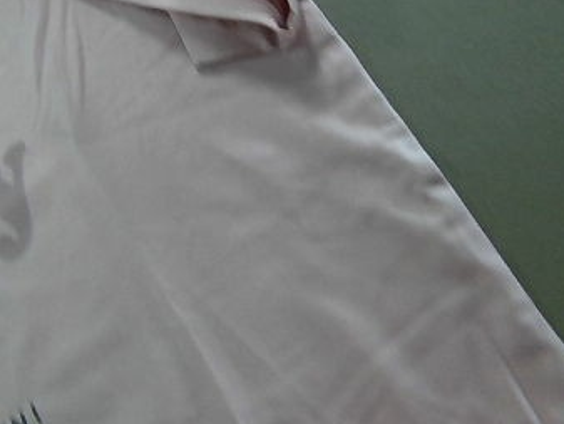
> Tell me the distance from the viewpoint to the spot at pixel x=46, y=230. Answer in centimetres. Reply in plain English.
From the viewpoint of this photo, the spot at pixel x=46, y=230 is 32.8 cm away.
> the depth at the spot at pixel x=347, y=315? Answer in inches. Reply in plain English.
The spot at pixel x=347, y=315 is at a depth of 11.2 in.
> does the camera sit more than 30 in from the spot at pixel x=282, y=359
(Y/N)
N.
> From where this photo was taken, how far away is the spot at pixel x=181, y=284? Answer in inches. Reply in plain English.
In camera coordinates, the spot at pixel x=181, y=284 has a depth of 12.0 in.
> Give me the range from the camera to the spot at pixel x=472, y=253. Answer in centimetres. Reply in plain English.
The spot at pixel x=472, y=253 has a depth from the camera of 27.5 cm.
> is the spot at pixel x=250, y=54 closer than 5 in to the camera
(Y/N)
N.
